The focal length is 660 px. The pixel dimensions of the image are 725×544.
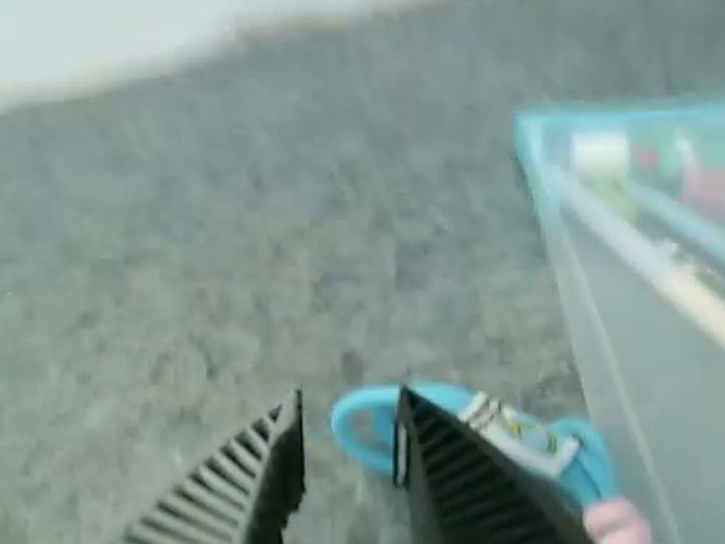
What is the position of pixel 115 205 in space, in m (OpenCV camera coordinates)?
(-0.106, -0.028, 0.289)

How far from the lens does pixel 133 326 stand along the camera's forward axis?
244 millimetres

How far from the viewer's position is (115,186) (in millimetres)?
298

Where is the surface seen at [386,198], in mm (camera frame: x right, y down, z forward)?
(10, -29, 267)

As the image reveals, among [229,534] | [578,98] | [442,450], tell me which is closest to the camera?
[229,534]

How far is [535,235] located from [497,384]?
64 mm

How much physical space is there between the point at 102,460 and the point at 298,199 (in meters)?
0.123

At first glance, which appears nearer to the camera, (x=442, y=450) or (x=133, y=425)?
(x=442, y=450)

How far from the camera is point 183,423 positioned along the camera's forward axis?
215 millimetres

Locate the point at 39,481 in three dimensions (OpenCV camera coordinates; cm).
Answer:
(-10.2, 6.6, 21.0)

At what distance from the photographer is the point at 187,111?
12.93 inches

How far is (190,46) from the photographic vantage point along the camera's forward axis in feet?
1.215

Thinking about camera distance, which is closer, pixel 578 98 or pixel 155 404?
pixel 155 404

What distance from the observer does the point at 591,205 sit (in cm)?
24.7

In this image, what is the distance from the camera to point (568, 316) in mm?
218

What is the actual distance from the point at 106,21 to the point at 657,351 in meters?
0.314

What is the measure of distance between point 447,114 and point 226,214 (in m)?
0.107

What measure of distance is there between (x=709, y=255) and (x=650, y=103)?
8.5cm

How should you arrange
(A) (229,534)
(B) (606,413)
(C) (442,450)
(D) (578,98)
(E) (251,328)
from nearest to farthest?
(A) (229,534), (C) (442,450), (B) (606,413), (E) (251,328), (D) (578,98)

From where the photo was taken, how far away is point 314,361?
0.729 feet

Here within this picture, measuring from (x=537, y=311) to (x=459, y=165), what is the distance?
8.0cm

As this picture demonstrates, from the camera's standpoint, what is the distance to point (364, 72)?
330mm

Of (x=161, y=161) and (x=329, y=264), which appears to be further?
(x=161, y=161)
